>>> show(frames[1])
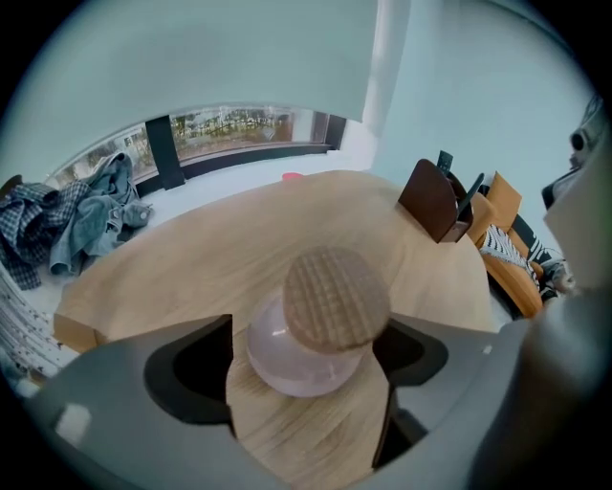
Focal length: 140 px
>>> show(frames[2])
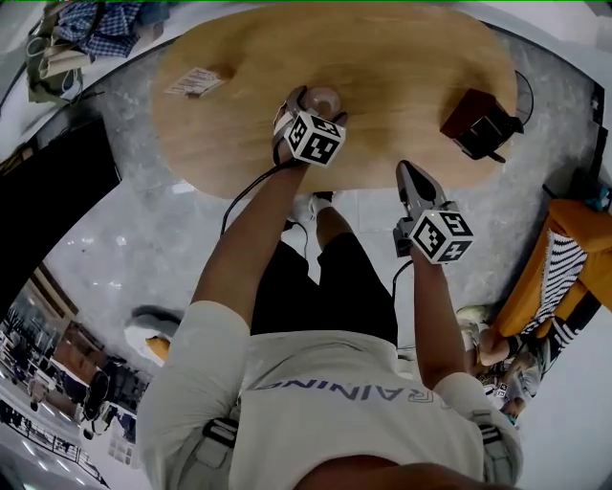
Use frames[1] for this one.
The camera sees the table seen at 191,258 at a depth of 14.9 centimeters.
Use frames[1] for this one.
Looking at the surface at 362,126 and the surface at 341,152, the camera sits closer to the surface at 362,126.
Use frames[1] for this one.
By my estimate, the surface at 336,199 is 28.4 centimeters from the camera.
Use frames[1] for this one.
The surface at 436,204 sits 22.8 centimeters from the camera.
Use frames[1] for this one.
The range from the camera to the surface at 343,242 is 20.2 centimeters.
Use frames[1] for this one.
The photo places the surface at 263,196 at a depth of 26.1 centimeters.
